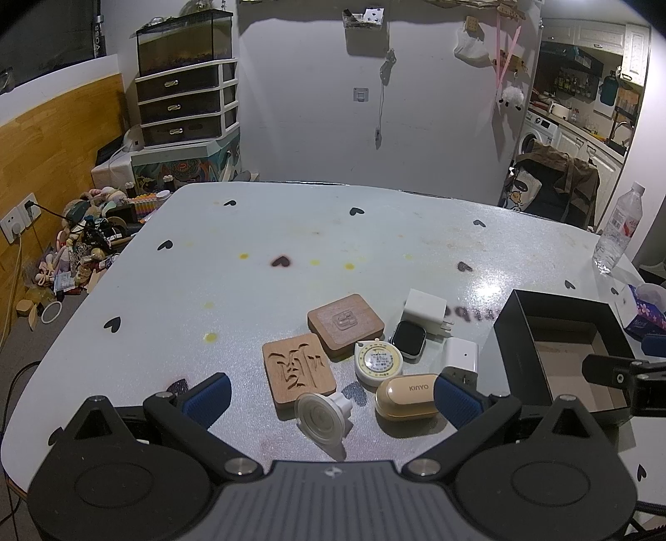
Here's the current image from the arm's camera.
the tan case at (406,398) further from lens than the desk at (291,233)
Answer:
no
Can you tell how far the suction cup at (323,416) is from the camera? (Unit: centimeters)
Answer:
25.8 centimeters
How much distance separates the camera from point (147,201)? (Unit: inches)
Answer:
33.0 inches
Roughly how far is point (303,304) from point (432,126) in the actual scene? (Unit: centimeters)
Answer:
99.6 centimeters
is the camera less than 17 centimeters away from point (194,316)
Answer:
no
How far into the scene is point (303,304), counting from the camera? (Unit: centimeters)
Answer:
39.3 centimeters
